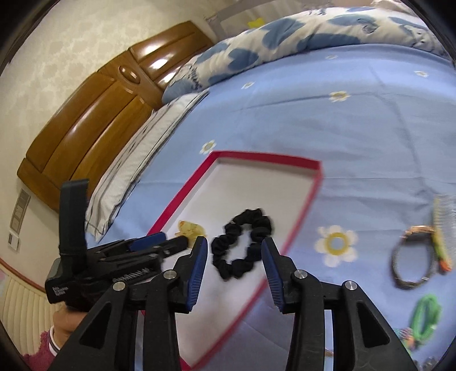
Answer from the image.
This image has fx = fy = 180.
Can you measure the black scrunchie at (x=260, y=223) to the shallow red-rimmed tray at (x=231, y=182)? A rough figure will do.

11 centimeters.

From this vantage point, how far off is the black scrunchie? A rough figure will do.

20 centimeters.

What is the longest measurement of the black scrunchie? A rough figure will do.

8 centimeters.

